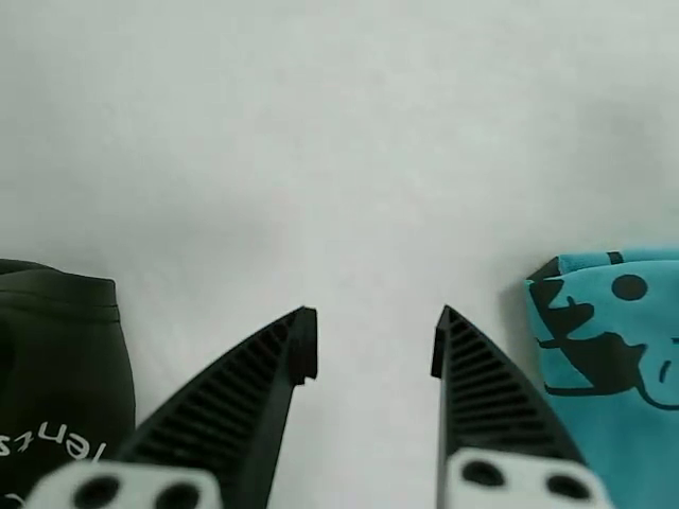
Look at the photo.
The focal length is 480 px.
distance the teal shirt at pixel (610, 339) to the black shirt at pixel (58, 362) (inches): 8.5
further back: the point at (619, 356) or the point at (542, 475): point at (619, 356)
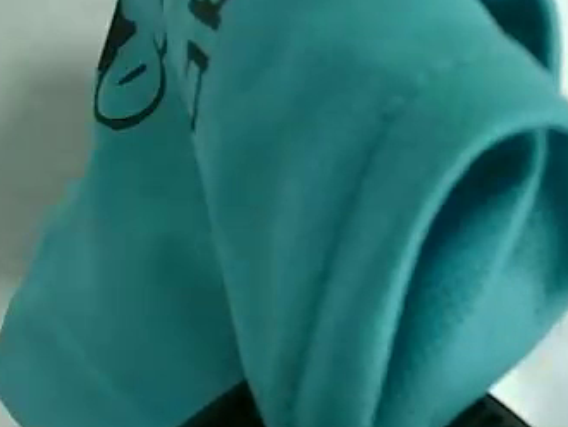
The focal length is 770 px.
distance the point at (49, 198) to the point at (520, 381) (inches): 6.3
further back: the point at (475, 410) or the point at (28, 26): point at (28, 26)
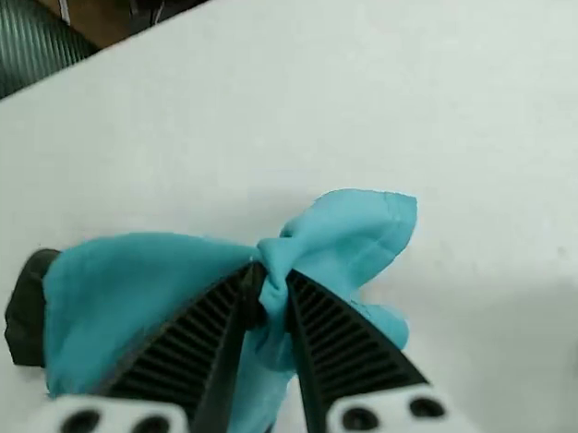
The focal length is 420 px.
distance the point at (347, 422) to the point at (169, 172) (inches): 12.7
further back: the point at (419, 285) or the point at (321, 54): point at (321, 54)
